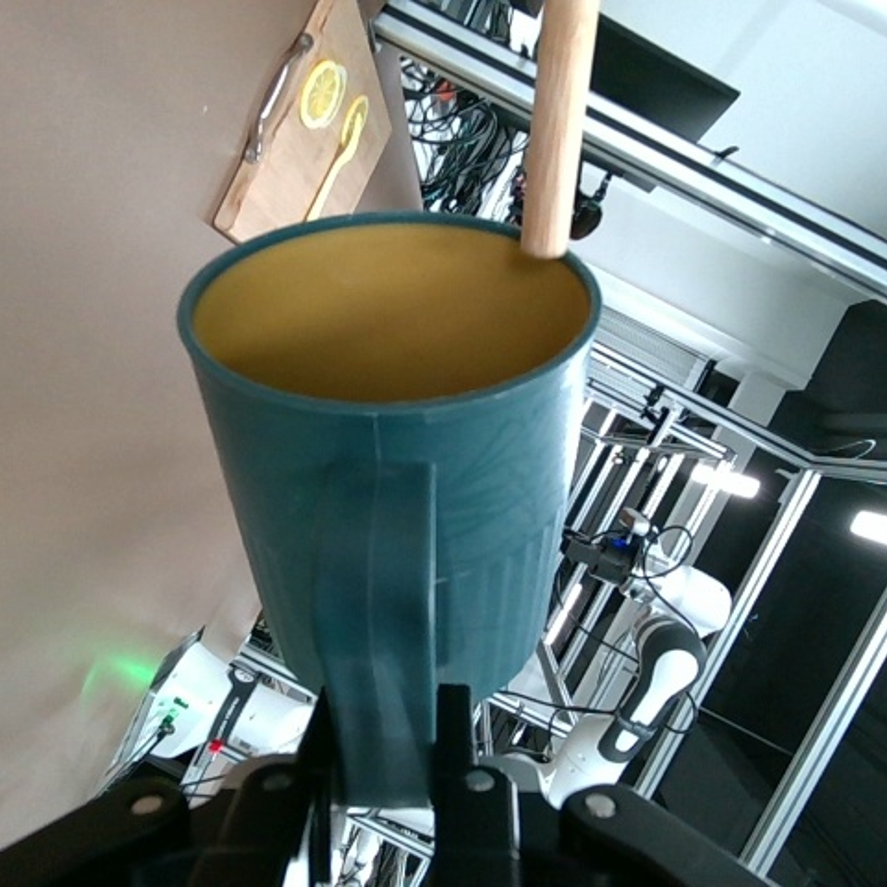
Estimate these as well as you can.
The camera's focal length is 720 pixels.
The width of the cup is 6.5 cm.
